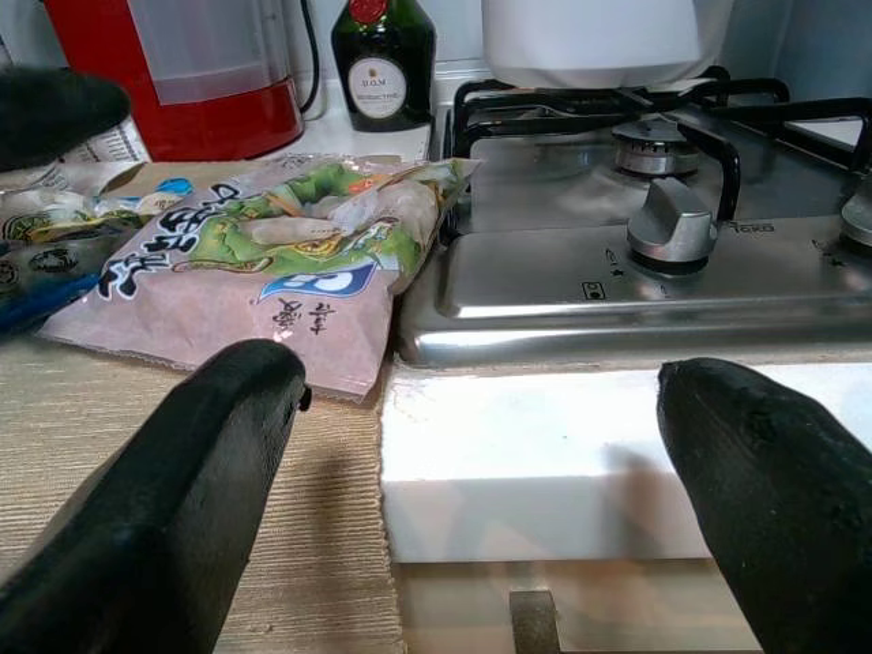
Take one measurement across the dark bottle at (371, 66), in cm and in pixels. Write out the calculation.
Real size ≈ 8.9 cm
Edges: (338, 66), (432, 66)
Size in pixels = 432 − 338 = 94 px
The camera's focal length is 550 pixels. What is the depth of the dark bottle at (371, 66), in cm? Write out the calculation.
Depth = focal length × real size / size in pixels = 550 × 8.9 / 94 = 52.1 cm
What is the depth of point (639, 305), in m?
0.187
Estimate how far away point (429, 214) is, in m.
0.231
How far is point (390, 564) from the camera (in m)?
0.151
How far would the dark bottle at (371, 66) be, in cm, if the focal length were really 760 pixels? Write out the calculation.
Depth = focal length × real size / size in pixels = 760 × 8.9 / 94 = 72.0 cm
